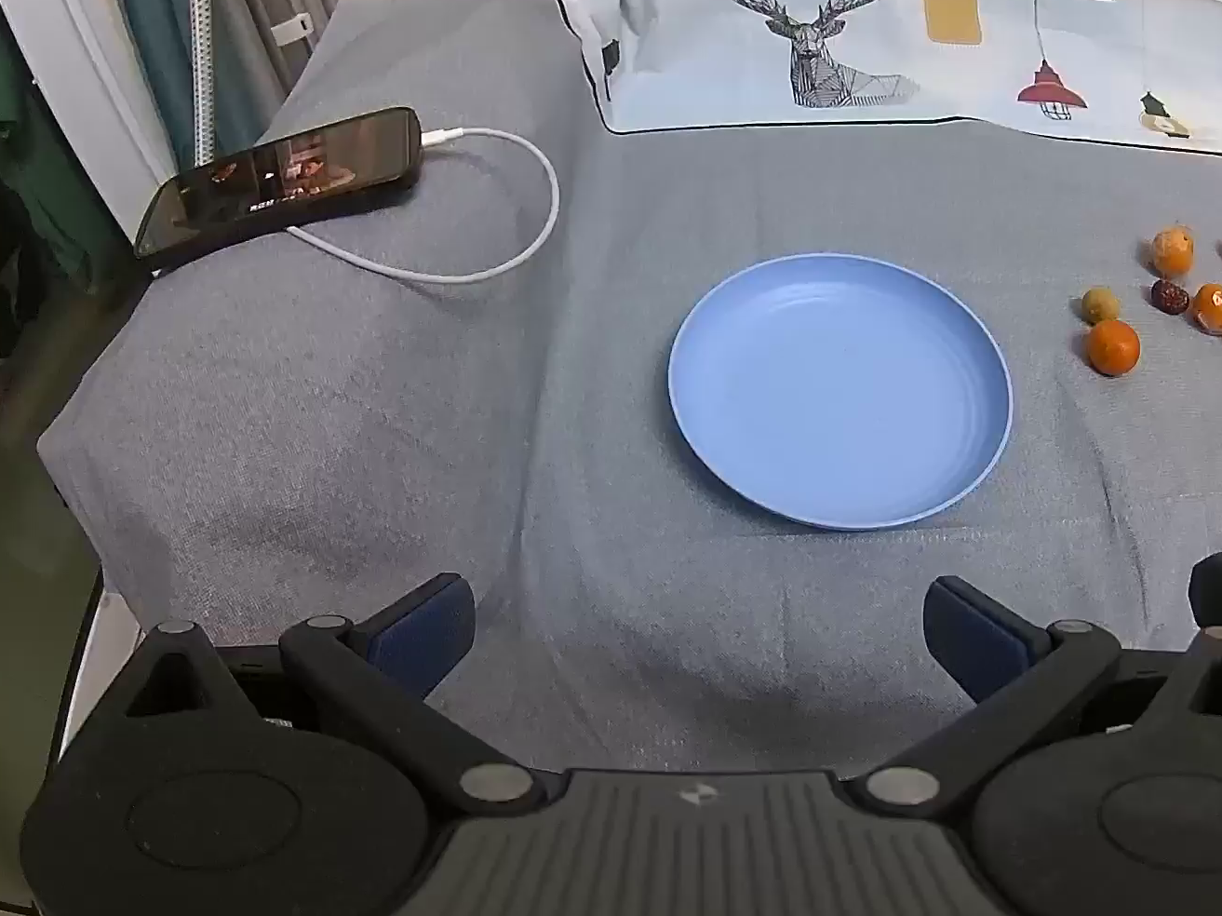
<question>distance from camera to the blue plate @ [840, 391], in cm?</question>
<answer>40.5</answer>
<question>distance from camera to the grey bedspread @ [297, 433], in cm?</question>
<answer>23.9</answer>
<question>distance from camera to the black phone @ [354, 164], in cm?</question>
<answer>29.9</answer>
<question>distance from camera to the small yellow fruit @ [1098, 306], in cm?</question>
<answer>42.5</answer>
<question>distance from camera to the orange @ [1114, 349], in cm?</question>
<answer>39.4</answer>
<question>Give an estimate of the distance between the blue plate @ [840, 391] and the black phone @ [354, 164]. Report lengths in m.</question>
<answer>0.299</answer>
